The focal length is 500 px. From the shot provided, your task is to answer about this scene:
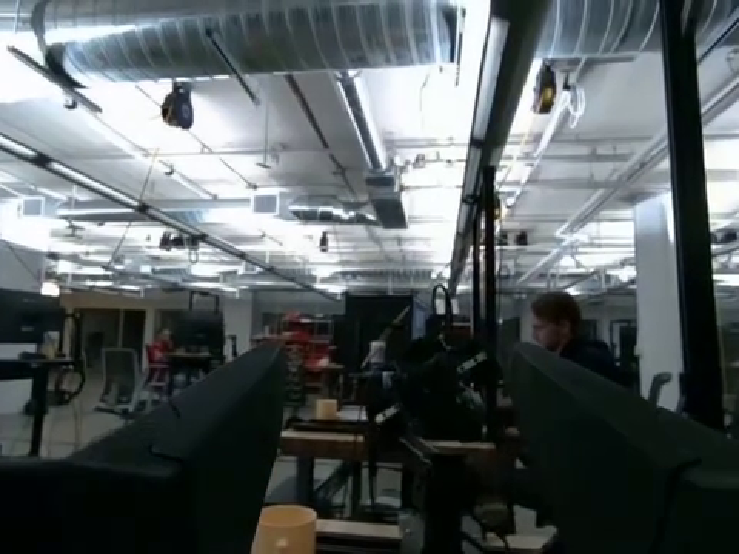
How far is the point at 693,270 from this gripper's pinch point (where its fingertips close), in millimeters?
745

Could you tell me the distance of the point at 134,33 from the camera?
200.0 centimetres

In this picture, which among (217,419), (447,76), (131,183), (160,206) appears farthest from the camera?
(160,206)

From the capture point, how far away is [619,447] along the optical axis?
0.071 m

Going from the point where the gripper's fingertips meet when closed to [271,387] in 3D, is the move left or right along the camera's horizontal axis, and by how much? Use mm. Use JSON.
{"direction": "left", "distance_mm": 27}

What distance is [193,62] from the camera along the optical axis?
215.1 cm

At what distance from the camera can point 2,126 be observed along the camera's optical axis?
3.781 meters

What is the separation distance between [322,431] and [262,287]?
3969 millimetres

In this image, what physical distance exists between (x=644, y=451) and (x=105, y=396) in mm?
5824

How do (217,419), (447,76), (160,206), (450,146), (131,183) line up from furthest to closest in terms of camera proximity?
(160,206) > (131,183) > (450,146) > (447,76) > (217,419)

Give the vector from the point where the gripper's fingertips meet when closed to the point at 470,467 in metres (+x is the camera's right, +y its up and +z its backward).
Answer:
(0.140, -0.260, -0.623)

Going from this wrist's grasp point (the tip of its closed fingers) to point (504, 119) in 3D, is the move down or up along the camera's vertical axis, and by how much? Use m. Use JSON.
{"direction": "up", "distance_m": 0.682}

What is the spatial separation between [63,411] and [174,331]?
1.301 m

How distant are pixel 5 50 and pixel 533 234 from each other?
4632 millimetres

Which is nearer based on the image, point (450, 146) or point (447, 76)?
point (447, 76)

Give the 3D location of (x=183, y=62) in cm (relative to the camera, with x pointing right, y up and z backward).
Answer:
(-81.0, 93.7, -215.8)

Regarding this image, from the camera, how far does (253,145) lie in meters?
4.035

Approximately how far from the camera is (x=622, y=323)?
4.956m

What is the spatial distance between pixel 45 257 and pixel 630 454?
5.956 metres

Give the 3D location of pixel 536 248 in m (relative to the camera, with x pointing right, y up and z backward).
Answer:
(1.778, 0.303, -5.350)

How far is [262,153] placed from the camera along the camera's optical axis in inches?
164.94

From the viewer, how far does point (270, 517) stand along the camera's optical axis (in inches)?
26.76

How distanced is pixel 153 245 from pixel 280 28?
4155 mm

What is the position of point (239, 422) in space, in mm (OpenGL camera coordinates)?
(-21, -24, -80)

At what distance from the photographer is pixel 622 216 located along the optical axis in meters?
4.838

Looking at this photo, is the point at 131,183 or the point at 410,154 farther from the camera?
the point at 131,183
